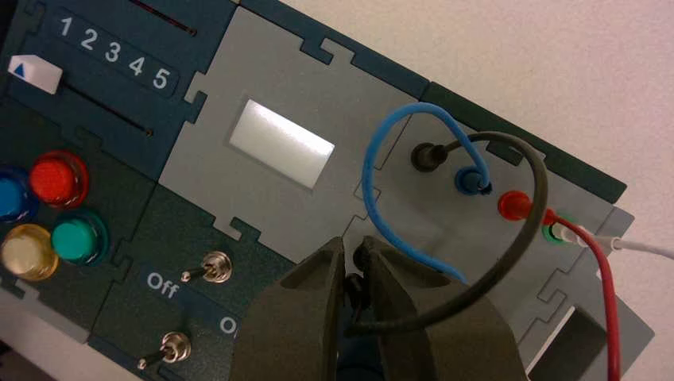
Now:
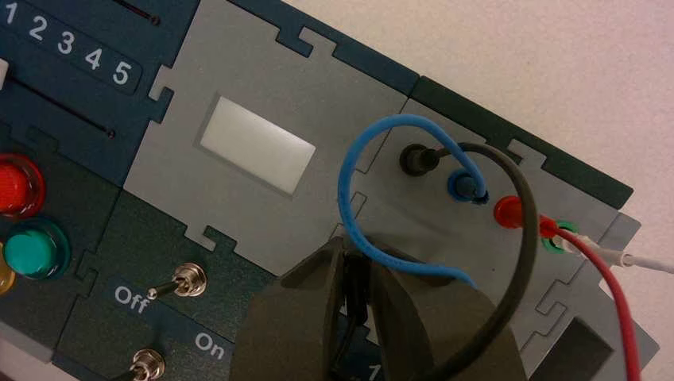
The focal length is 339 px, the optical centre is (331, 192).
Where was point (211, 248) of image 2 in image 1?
[236, 237]
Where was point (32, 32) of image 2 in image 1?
[83, 43]
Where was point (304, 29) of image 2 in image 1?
[326, 40]
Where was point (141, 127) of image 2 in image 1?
[176, 127]
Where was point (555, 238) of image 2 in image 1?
[554, 227]
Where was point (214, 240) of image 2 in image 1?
[240, 231]
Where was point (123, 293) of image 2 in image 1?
[155, 279]
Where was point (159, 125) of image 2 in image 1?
[193, 125]
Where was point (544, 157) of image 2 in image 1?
[543, 155]
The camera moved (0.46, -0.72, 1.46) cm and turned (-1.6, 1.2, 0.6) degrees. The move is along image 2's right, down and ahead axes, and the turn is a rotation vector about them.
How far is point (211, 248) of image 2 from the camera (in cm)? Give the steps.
In image 1: (236, 237)
Lens distortion: small
Corrected for the turn = (236, 237) rotated by (1.6, -1.2, -0.6) degrees = (229, 229)
Disparity in y = 229 − 248 = -19 px
Pixels from centre = 229 − 192 = 37 px
Depth = (focal length × move down − pixels from centre × move ahead) / disparity = (339 × (-0.72) − 37 × 1.46) / (-19) = (-244.08 − 54.02) / (-19) = -298.1 / (-19) = 15.7 cm
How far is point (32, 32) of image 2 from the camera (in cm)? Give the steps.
In image 1: (83, 43)
Lens distortion: small
Corrected for the turn = (83, 43) rotated by (1.6, -1.2, -0.6) degrees = (67, 32)
Disparity in x = 67 − 32 = 35 px
Pixels from centre = 67 − 331 = -264 px
Depth = (focal length × move right − pixels from centre × move ahead) / disparity = (339 × 0.46 − (-264) × 1.46) / 35 = (155.94 − (-385.44)) / 35 = 541.38 / 35 = 15.5 cm
